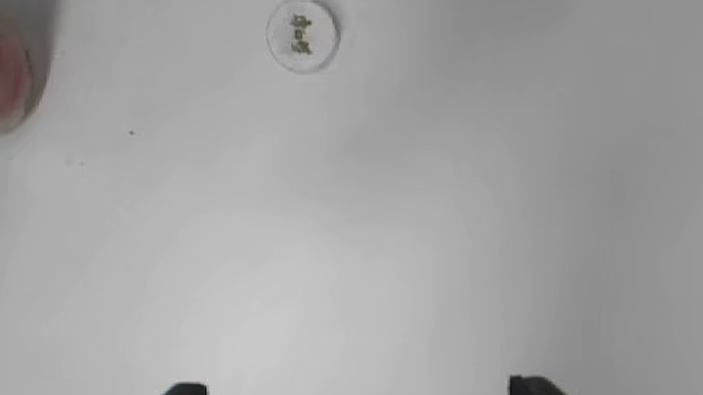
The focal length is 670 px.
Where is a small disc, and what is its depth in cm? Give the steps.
Pixel: (302, 34)
Opposite edges: (267, 35), (338, 35)
Size in the image = 338 - 267 = 71 px
True size: about 3.0 cm
Depth = focal length * true size / size in the image = 670 * 3.0 / 71 = 28.3 cm
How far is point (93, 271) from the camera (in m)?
0.315
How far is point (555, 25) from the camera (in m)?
0.275
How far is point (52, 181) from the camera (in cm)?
30.4
